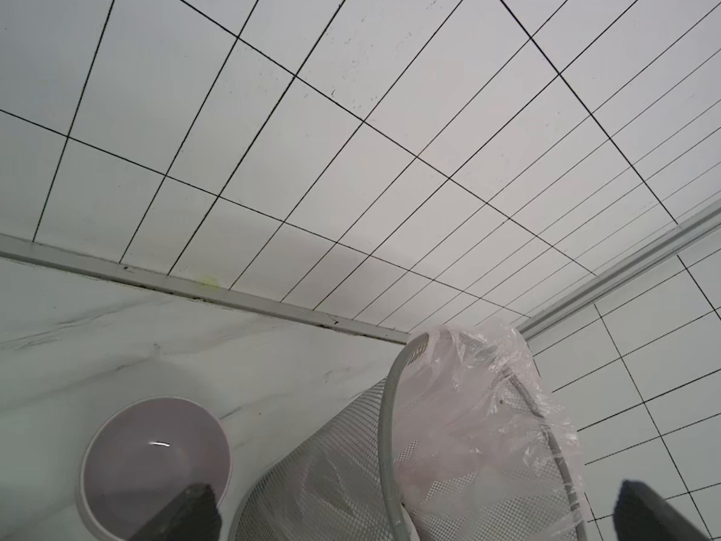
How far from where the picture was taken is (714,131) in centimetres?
49.4

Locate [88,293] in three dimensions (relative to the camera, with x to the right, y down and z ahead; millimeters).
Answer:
(-285, 23, 473)

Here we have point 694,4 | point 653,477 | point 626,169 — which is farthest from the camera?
point 653,477

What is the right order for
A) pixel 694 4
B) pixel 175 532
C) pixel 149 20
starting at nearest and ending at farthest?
1. pixel 175 532
2. pixel 149 20
3. pixel 694 4

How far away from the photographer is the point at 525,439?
38.1 cm

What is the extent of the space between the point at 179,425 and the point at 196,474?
0.045 meters

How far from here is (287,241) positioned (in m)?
0.538

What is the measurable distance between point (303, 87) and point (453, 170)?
20.1cm

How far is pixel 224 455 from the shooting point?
0.399 m

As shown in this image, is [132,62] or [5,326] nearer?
[132,62]

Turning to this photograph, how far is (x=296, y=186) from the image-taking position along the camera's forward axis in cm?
47.4

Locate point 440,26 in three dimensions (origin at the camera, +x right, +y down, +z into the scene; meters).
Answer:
(0.073, -0.203, 0.356)

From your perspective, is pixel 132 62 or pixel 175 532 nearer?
pixel 175 532

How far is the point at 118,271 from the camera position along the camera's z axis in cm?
50.8

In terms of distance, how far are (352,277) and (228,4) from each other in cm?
37.1

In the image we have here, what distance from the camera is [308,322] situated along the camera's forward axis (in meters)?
0.646

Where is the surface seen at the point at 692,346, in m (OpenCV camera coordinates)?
(0.542, 0.116, 0.606)

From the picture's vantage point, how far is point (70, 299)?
0.458m

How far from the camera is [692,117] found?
473 millimetres

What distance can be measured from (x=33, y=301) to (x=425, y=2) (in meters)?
0.452

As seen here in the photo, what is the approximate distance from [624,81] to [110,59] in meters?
0.494

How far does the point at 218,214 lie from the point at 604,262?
658 millimetres

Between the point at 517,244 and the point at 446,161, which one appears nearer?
the point at 446,161
